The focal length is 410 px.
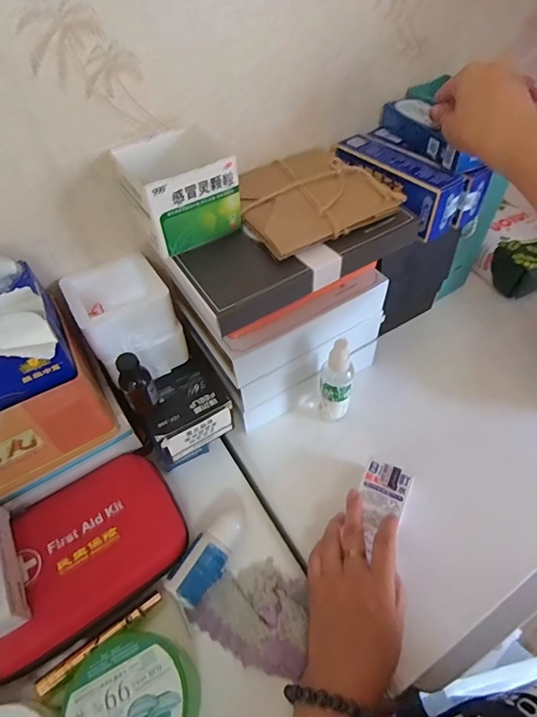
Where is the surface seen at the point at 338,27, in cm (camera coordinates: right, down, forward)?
(7.0, -33.2, 41.4)

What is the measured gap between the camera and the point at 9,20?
280 millimetres

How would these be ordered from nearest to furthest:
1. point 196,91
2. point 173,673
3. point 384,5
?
point 173,673 → point 196,91 → point 384,5

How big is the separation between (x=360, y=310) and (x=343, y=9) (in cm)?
29.6

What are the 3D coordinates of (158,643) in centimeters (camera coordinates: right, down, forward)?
(-9.3, 23.9, 34.7)

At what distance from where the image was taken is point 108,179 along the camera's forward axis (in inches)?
15.40

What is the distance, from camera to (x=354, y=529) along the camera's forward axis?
39.4 centimetres

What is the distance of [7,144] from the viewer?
32.4 centimetres

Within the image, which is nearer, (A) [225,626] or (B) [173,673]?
(B) [173,673]

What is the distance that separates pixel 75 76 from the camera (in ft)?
1.052

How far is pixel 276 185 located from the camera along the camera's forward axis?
43.0cm

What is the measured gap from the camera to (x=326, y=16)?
15.77 inches

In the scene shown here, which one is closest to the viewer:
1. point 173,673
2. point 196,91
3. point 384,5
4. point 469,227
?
point 173,673

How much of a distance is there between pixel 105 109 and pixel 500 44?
20.27 inches

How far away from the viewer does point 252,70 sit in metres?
0.394

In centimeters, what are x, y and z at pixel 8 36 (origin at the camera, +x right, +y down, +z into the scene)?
(-17.9, -22.2, 28.5)

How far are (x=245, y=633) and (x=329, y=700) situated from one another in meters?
0.089

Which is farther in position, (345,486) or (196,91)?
(345,486)

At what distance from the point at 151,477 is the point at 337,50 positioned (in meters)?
0.493

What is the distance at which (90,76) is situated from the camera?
0.325 meters

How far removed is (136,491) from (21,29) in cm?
39.8

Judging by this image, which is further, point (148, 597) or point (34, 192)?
point (148, 597)

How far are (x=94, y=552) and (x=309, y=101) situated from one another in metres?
0.514
